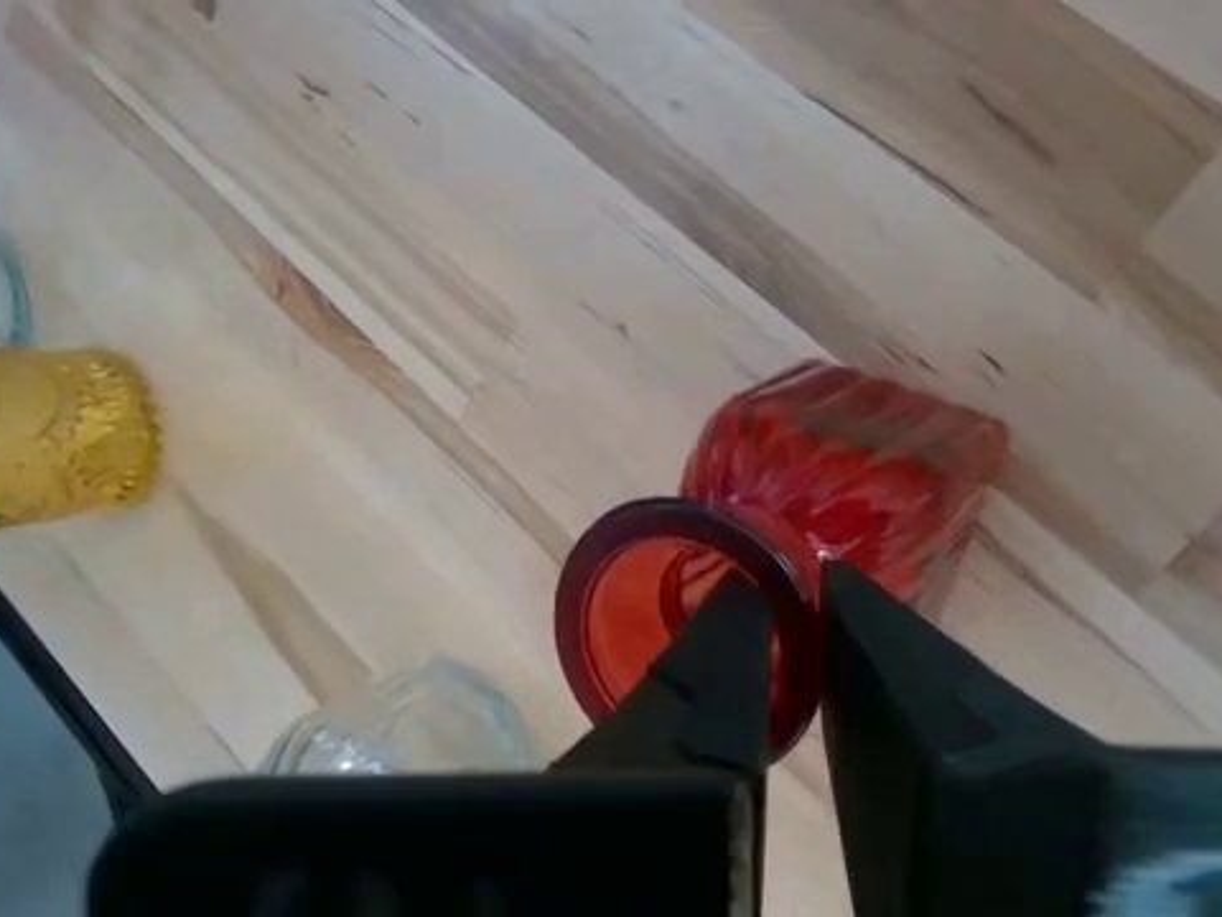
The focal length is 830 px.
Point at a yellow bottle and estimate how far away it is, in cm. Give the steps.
Pixel: (21, 429)
Opposite edges: (21, 350), (21, 520)
Size in pixels = 520 − 350 = 170 px
Real size ≈ 5.8 cm
Distance = focal length × real size ÷ size in pixels = 830 × 5.8 ÷ 170 = 28.3 cm
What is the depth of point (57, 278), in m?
0.319
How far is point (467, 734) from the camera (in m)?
0.257
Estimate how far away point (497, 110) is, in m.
0.229
